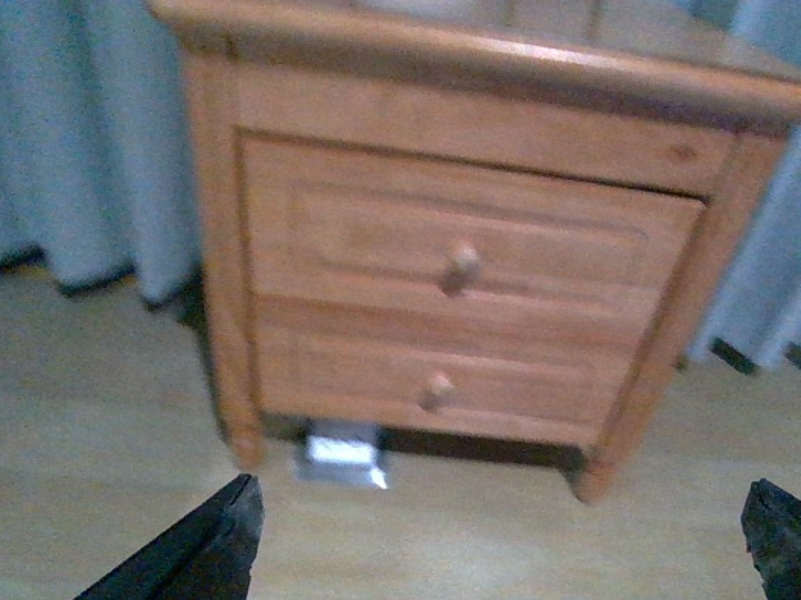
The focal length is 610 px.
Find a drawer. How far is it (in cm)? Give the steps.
Position in the image: (352, 227)
Edges: (246, 214), (672, 268)
Size in the image = √((672 − 246)² + (268 − 214)²) = 429 px
Actual size ≈ 36.0 cm
Distance from the camera = focal length × actual size ÷ size in the image = 610 × 36.0 ÷ 429 = 51.2 cm
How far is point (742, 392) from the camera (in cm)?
96.8
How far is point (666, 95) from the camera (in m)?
0.430
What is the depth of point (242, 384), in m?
0.609
